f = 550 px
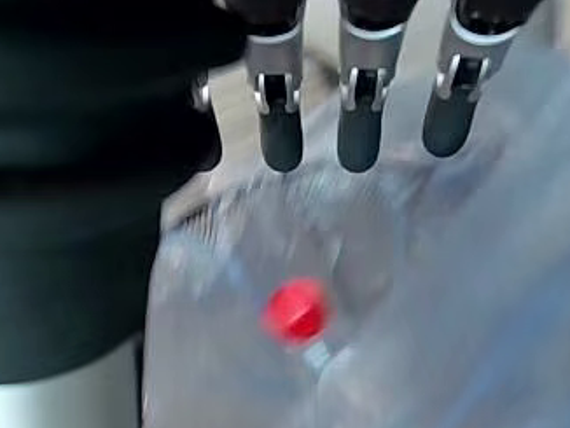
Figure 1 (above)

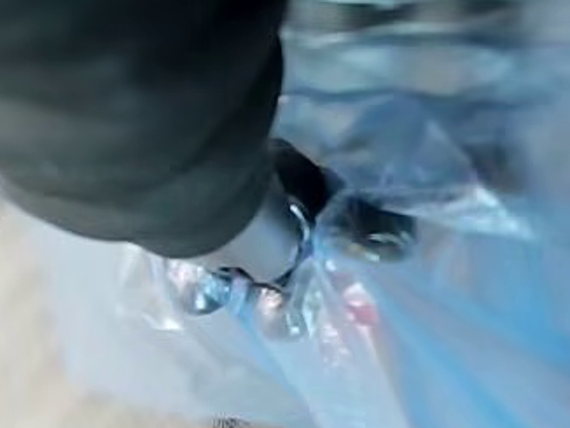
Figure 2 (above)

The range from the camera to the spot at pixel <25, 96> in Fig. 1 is 8.5 centimeters.
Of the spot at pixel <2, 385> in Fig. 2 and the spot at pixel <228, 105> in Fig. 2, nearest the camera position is the spot at pixel <228, 105> in Fig. 2.
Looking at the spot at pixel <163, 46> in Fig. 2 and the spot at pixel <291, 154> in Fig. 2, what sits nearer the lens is the spot at pixel <163, 46> in Fig. 2.
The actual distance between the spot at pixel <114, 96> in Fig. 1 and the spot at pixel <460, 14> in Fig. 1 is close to 9.2 centimeters.
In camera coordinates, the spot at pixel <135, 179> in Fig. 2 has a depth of 7.6 centimeters.
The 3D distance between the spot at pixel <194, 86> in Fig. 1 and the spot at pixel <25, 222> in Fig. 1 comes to 4.0 centimeters.
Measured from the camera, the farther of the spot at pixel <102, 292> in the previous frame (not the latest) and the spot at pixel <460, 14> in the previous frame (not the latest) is the spot at pixel <460, 14> in the previous frame (not the latest).
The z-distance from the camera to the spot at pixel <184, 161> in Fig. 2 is 7.8 centimeters.
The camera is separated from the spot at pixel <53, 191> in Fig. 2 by 7.6 centimeters.
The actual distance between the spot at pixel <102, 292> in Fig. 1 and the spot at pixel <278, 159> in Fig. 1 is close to 10.4 centimeters.
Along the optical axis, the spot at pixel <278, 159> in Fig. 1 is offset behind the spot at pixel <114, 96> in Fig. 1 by 11.2 centimeters.
